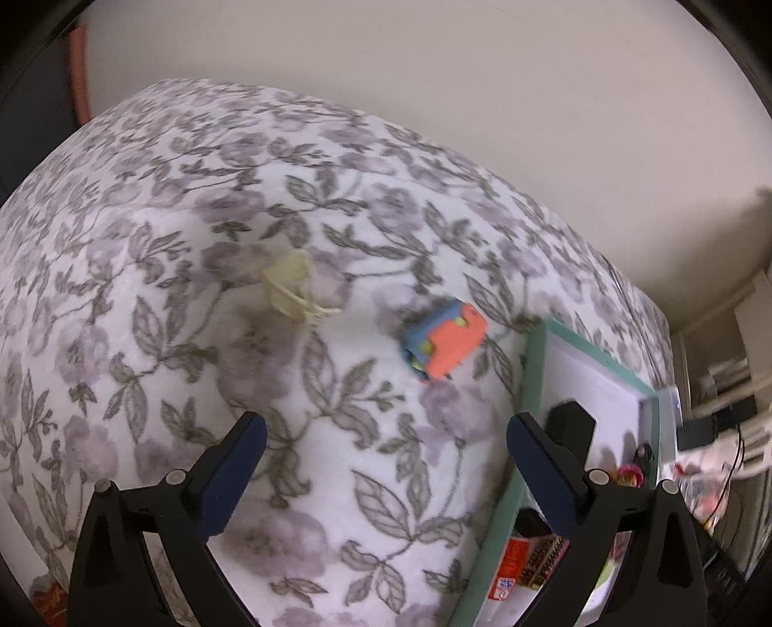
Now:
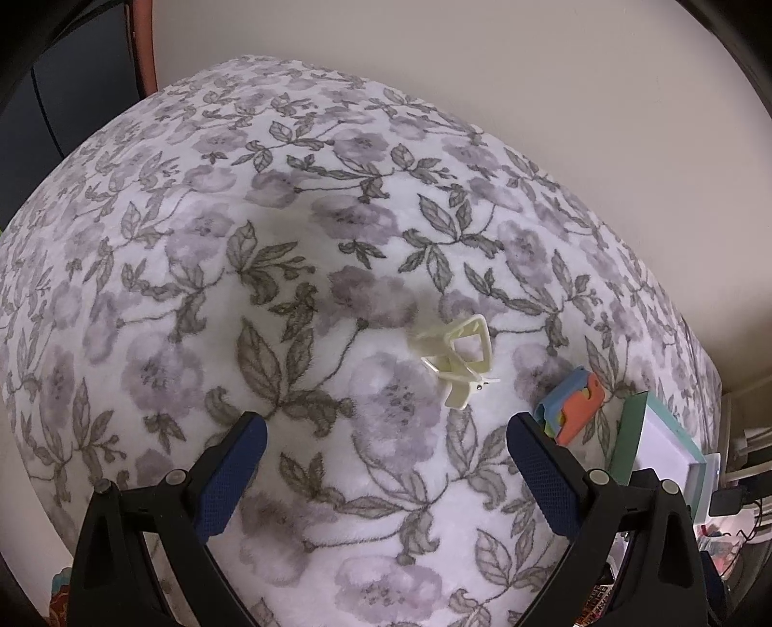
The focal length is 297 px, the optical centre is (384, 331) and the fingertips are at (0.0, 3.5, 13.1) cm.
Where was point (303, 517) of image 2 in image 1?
[182, 459]
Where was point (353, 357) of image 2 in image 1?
[218, 313]
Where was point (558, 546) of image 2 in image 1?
[465, 493]
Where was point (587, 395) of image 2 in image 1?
[464, 325]
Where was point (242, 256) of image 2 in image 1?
[139, 249]
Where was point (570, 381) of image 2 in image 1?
[437, 312]
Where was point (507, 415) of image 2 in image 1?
[368, 351]
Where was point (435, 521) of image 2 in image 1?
[302, 460]
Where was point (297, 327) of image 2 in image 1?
[175, 295]
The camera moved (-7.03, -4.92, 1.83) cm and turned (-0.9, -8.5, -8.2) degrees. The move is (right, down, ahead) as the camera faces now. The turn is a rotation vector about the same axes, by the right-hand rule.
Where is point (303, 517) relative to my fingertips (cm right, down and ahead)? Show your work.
Match in image 1: (182, 459)
Lens distortion: too large to triangulate
Estimated depth ~ 14.9 cm
Right of the camera ~ -4.9 cm
Down from the camera ~ 11.2 cm
Offset = (right, down, depth) - fingertips = (-4.9, 11.2, 14.9) - (0.0, 3.5, 13.1) = (-4.9, 7.7, 1.8) cm
Is that point where the fingertips would close? no
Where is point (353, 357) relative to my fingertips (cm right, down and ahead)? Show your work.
Match in image 1: (218, 313)
Lens distortion: too large to triangulate
Estimated depth ~ 19.3 cm
Right of the camera = (x - centre x) * depth / focal length = (353 - 384) * 19.3 / 297 = -2.0 cm
Down from the camera = (y - centre y) * depth / focal length = (357 - 331) * 19.3 / 297 = 1.7 cm
Offset = (right, down, depth) - fingertips = (-2.0, 1.7, 19.3) - (0.0, 3.5, 13.1) = (-2.0, -1.8, 6.2) cm
Is that point where the fingertips would close? no
